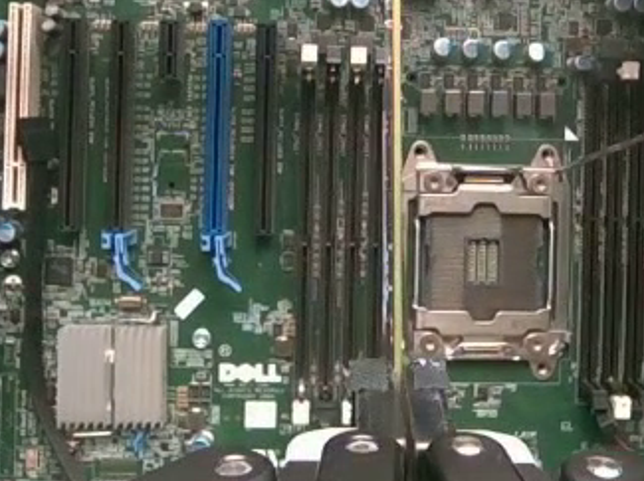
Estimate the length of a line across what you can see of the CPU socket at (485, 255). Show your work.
Real span ≈ 8.3 cm
Edge pixels: (485, 167), (485, 359)
Span in the image = 359 - 167 = 192 px
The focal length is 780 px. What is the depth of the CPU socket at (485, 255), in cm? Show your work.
Depth = focal length × real span / span in the image = 780 × 8.3 / 192 = 33.7 cm
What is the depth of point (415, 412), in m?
0.129
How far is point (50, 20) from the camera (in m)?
0.325
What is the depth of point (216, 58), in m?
0.328
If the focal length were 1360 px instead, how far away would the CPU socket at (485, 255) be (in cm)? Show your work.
Depth = focal length × real span / span in the image = 1360 × 8.3 / 192 = 58.8 cm
